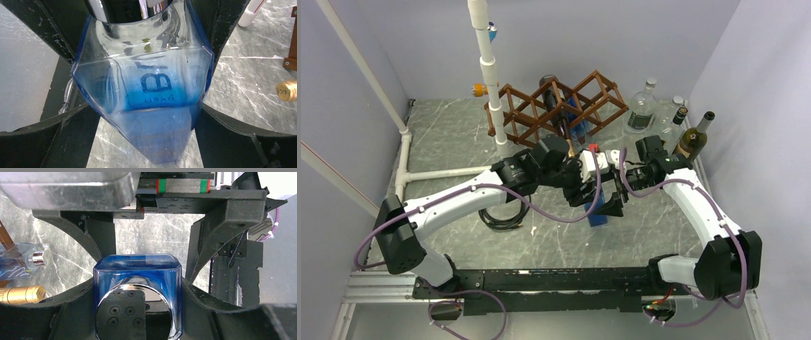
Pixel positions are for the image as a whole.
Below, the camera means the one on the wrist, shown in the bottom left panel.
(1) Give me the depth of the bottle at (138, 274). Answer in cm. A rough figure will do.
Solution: 10 centimeters
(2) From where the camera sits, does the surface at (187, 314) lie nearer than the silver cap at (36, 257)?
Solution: yes
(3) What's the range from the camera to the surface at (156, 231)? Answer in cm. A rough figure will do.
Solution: 40 centimeters
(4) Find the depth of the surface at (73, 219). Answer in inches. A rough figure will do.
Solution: 4 inches
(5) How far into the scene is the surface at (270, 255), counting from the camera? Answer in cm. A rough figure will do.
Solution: 38 centimeters
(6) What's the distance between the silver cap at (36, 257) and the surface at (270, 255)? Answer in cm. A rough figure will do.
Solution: 54 centimeters
